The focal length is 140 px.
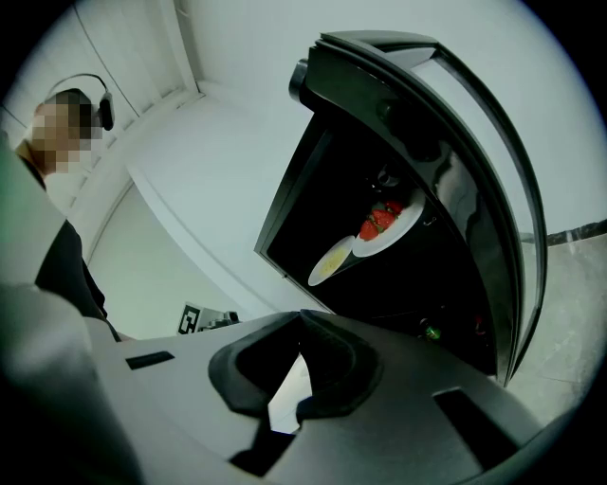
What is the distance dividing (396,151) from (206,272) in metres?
0.892

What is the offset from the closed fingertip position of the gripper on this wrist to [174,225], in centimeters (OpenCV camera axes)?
(-79.6, -14.5, 61.1)

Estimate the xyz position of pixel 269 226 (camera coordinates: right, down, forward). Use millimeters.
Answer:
(-66, -27, 277)

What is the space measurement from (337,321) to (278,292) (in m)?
0.701

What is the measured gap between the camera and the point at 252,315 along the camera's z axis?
69.4 cm

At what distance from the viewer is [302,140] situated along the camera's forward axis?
0.146m

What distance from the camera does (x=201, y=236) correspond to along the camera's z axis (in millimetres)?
719

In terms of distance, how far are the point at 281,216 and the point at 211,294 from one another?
0.766 meters

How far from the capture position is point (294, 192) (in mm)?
197

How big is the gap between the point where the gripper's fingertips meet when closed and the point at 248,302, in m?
0.720

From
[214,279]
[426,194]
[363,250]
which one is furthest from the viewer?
[214,279]

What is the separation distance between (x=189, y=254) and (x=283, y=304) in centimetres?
61.1

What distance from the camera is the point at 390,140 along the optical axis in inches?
3.12

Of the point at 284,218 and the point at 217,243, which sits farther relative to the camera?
the point at 217,243

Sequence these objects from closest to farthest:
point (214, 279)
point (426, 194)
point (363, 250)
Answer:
point (426, 194) → point (363, 250) → point (214, 279)

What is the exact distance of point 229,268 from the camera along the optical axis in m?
0.720

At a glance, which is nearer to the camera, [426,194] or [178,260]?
[426,194]

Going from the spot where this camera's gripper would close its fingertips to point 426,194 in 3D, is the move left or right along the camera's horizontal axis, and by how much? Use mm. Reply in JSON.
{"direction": "right", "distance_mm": 131}

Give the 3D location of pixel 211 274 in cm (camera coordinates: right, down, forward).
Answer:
(-50.7, 18.5, 69.8)

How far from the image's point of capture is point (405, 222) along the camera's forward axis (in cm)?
16.6

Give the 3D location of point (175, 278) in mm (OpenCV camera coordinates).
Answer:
(-797, 235, 707)

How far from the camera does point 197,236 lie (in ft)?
2.354

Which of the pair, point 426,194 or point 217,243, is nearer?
point 426,194

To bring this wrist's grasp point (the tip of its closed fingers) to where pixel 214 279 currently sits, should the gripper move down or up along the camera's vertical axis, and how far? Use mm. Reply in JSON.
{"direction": "down", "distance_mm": 162}

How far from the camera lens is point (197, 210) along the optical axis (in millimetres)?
730

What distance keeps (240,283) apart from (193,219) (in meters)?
0.474

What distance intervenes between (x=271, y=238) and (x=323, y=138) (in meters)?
0.212
